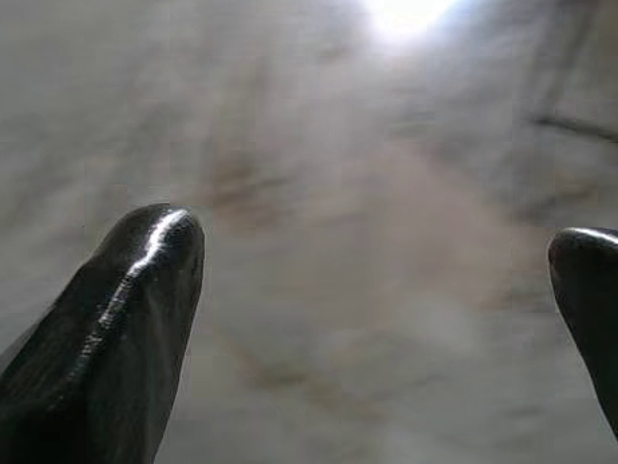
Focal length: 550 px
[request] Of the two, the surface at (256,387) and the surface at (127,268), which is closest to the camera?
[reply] The surface at (127,268).
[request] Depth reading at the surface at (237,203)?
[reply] Around 93.8 cm.
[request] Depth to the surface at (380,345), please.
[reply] Around 83.3 cm.
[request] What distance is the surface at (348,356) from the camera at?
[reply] Around 82.6 cm.
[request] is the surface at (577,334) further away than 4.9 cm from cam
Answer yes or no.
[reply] Yes.
